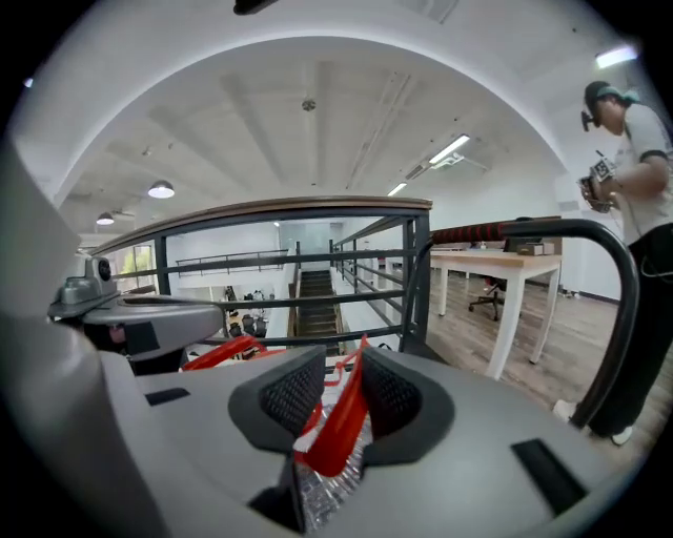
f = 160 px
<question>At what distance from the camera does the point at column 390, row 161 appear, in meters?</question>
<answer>I'd say 4.126 m.</answer>
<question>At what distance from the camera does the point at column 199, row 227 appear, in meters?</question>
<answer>I'd say 0.563 m.</answer>
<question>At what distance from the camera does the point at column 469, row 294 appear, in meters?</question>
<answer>I'd say 2.272 m.</answer>
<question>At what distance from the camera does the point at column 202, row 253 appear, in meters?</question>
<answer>I'd say 6.104 m.</answer>
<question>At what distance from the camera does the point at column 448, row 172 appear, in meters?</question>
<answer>I'd say 4.038 m.</answer>
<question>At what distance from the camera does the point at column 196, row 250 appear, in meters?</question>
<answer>I'd say 6.005 m.</answer>
